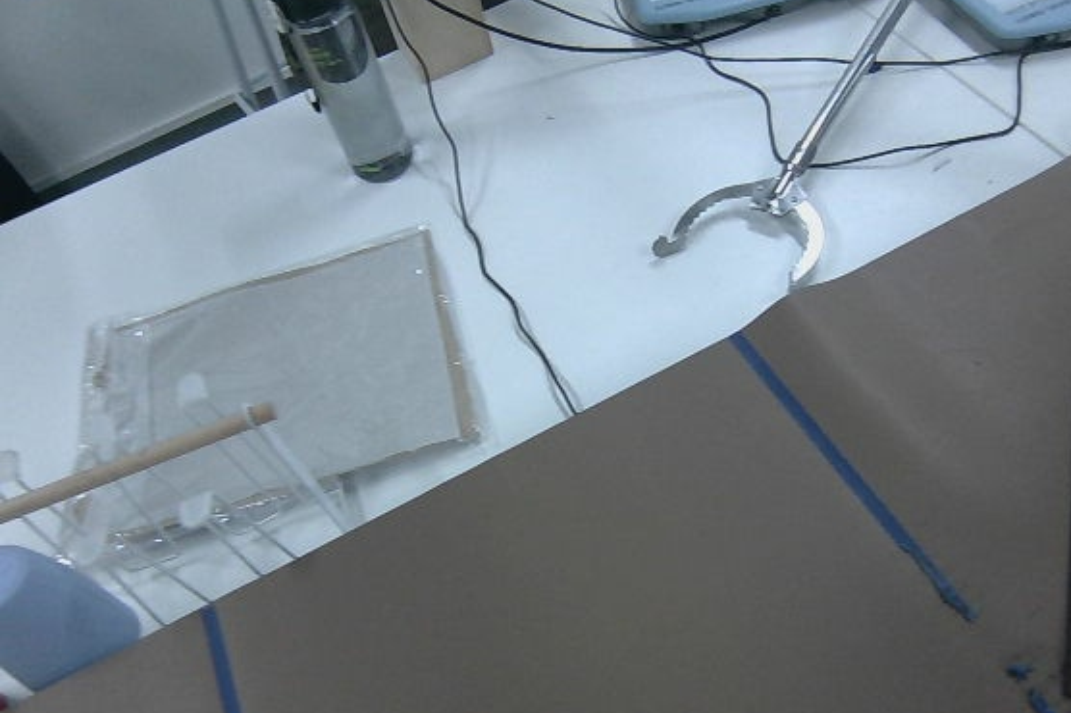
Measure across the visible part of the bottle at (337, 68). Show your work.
Real span ~ 6.6 cm
Edge pixels: (311, 82), (373, 51)
Span in the image = sqrt((373 - 311)**2 + (82 - 51)**2) = 69 px
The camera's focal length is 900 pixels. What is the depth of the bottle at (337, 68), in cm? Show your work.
Depth = focal length * real span / span in the image = 900 * 6.6 / 69 = 86.1 cm
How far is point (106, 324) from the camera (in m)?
0.896
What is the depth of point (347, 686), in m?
0.544
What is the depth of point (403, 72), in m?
1.073
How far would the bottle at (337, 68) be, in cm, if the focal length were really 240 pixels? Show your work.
Depth = focal length * real span / span in the image = 240 * 6.6 / 69 = 23.0 cm
